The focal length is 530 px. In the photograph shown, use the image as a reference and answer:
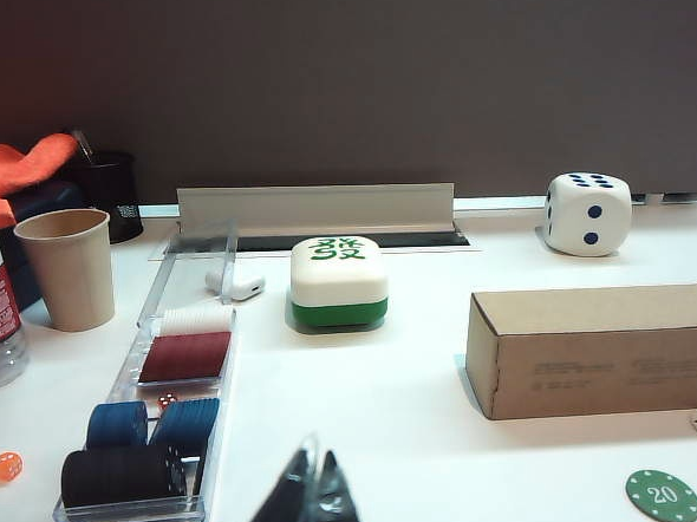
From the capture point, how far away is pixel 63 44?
2.111ft

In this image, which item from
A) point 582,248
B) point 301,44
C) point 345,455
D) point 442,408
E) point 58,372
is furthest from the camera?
point 301,44

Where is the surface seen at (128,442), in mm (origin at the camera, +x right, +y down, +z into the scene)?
(-124, 102, 309)

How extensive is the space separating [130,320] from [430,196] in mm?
405

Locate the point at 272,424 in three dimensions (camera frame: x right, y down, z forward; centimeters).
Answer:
(-5.2, 11.1, 36.7)

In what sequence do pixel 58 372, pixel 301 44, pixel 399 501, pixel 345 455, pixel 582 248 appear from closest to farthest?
pixel 399 501 < pixel 345 455 < pixel 58 372 < pixel 582 248 < pixel 301 44

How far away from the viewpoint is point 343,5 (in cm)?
63.9

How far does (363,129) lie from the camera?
0.707 m

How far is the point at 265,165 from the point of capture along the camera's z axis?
723mm

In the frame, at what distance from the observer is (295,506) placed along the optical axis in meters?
0.082

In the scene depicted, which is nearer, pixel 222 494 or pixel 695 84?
pixel 222 494

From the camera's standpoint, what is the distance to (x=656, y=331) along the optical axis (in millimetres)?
348

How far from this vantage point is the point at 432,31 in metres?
0.656

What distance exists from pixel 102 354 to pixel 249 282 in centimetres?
14.4

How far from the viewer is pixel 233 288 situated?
52.8cm

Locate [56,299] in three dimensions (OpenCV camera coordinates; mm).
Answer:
(-249, 33, 468)

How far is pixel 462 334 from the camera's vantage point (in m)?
0.467

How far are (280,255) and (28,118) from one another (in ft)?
1.184

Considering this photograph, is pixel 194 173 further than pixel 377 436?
Yes

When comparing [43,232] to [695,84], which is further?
[695,84]

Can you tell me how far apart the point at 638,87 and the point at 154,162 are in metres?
0.647

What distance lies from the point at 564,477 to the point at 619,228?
0.374 m

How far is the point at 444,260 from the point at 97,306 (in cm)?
36.0
